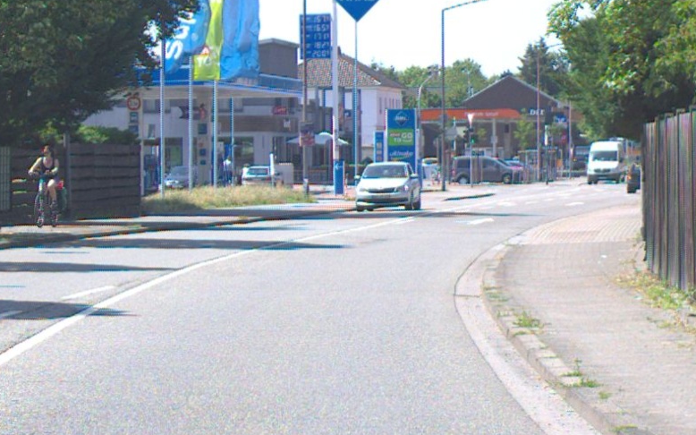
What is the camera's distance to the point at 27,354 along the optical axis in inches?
921

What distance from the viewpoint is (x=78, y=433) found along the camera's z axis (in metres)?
16.9

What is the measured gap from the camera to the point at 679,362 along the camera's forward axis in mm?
22108

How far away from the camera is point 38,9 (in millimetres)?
53512

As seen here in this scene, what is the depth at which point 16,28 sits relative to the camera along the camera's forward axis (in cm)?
5357

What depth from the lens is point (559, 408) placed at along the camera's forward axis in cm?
1917
